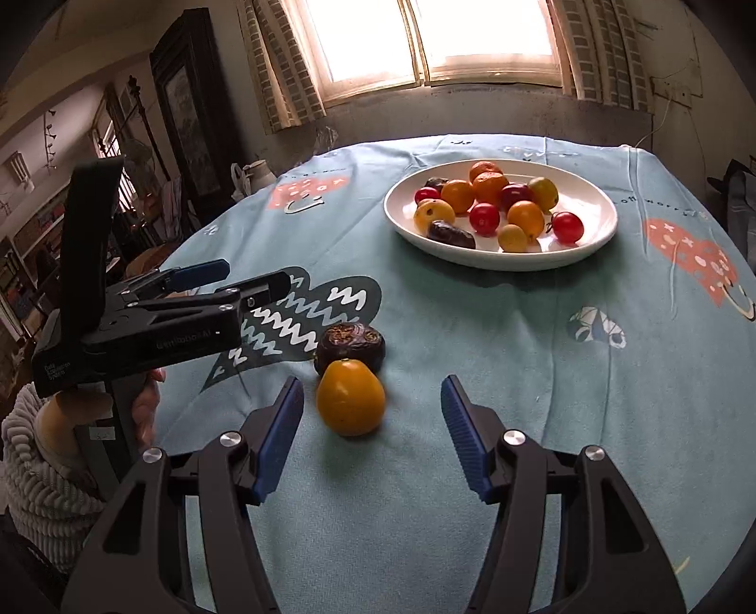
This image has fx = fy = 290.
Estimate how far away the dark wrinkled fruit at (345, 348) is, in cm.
18.6
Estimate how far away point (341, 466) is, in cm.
14.1
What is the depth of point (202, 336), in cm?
11.0
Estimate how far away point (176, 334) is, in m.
0.10
